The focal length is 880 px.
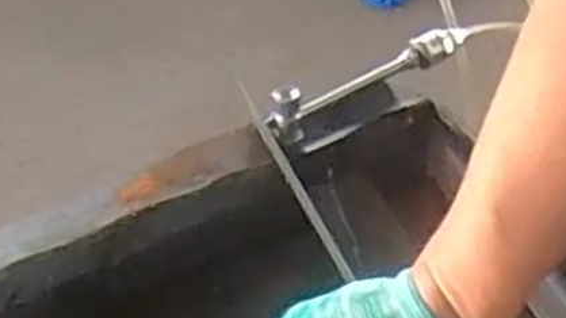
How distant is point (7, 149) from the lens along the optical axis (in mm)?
1688

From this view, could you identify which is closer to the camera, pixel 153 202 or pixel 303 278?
pixel 153 202

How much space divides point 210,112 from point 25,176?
0.35 metres

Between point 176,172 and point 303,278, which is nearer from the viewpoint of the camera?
point 176,172

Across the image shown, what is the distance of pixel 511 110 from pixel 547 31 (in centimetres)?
3.9

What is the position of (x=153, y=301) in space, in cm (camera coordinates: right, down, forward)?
(-8.6, 9.5, 61.9)

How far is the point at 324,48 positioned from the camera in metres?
1.75

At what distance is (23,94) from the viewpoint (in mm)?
1754

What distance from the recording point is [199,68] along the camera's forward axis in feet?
5.71

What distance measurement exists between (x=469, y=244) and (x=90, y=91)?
148.5 centimetres

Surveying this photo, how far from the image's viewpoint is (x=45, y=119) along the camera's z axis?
5.702ft

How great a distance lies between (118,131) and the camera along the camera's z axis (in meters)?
1.72

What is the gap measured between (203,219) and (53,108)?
4.053 ft

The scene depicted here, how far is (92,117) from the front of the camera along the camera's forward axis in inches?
69.13

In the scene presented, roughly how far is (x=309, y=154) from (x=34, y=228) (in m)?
0.17

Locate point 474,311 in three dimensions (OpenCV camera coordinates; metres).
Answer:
(0.085, 0.067, 0.391)

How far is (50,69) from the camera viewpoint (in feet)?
5.92

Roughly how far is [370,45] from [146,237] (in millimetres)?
1259

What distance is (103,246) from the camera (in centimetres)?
57.2

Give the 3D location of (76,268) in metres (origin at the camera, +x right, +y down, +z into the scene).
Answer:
(-0.128, 0.067, 0.573)
